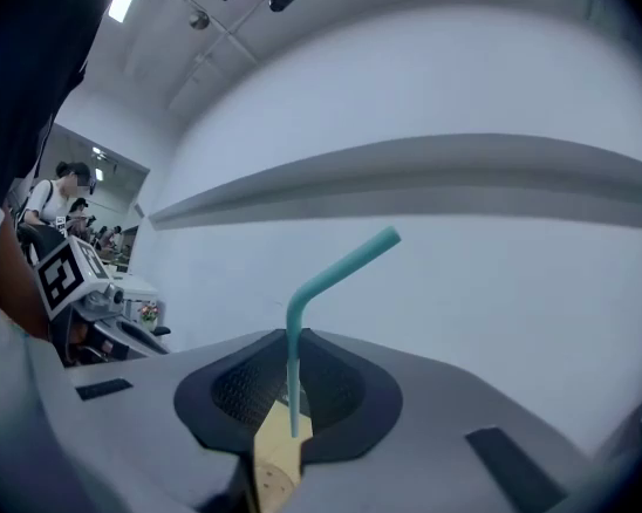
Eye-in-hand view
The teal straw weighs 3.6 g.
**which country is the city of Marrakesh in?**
Morocco

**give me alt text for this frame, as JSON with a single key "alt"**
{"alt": "Fisheye view from a gripper holding a teal bendy straw against a white wall, with people and a marker-covered device at left"}

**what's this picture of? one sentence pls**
A wide-angle gripper camera view of a teal bendy straw held upright at the gripper's tip, with a plain white wall behind it and people and equipment off to the left.

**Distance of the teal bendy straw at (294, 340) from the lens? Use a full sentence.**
The teal bendy straw at (294, 340) appears at a camera distance of 10.1 centimetres.

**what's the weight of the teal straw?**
The teal straw weighs 3.6 g.

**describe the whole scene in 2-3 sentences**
A gripper in the foreground holds a teal bent straw in front of a large white wall with a ledge running across it. On the left there's part of a person's arm close to the camera and a white device with a black-and-white square marker on it. Further back on that side, a few people, some in dark caps, are visible in a bright room.

